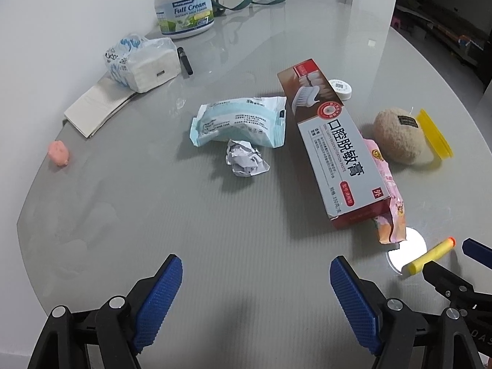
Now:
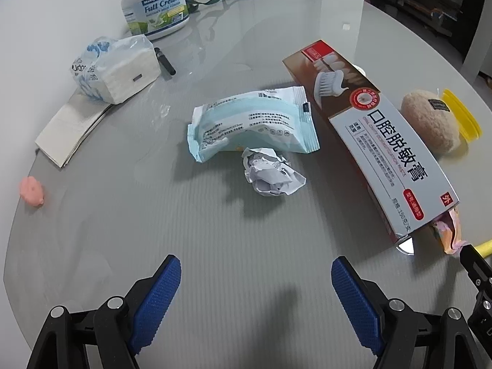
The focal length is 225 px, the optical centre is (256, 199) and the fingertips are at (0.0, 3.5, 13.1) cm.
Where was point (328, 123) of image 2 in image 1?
[297, 127]
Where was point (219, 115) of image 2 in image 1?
[215, 113]
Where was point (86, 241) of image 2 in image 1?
[101, 195]
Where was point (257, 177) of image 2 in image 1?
[235, 161]
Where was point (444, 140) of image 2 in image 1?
[405, 152]
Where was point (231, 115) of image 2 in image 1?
[223, 114]
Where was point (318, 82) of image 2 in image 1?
[297, 95]
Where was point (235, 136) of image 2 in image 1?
[224, 130]
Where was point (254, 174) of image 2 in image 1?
[232, 159]
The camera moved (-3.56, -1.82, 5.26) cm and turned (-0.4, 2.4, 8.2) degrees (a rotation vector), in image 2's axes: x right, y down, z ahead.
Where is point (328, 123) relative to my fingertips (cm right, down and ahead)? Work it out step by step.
Same point in image 1: (297, 127)
Lens distortion: too large to triangulate
Depth by eye ≈ 16.9 cm
Right of the camera ≈ 5.8 cm
Down from the camera ≈ -6.2 cm
Offset = (right, down, depth) - fingertips = (5.8, -6.2, 16.9) - (0.0, 3.5, 13.1) = (5.8, -9.7, 3.8) cm
Between the fingers? no
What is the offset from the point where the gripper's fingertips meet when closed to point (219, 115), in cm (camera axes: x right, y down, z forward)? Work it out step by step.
Same point in image 1: (215, 113)
Lens distortion: too large to triangulate
Depth by eye ≈ 16.7 cm
Right of the camera ≈ -3.0 cm
Down from the camera ≈ -6.6 cm
Offset = (right, down, depth) - fingertips = (-3.0, -6.6, 16.7) - (0.0, 3.5, 13.1) = (-3.0, -10.1, 3.6) cm
Between the fingers? no
